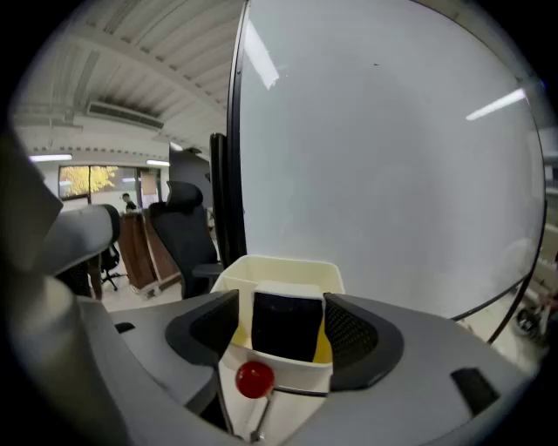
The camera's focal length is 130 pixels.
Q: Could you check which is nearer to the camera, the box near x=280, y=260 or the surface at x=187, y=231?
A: the box near x=280, y=260
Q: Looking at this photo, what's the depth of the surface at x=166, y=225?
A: 66.5 cm
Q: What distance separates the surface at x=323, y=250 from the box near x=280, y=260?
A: 5.8 cm
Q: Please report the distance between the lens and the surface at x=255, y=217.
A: 16.9 cm
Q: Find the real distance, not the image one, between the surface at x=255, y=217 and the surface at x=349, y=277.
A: 14.9 cm
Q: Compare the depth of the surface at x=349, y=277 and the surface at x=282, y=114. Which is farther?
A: the surface at x=349, y=277
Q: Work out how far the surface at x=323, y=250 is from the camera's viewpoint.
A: 15.7 cm
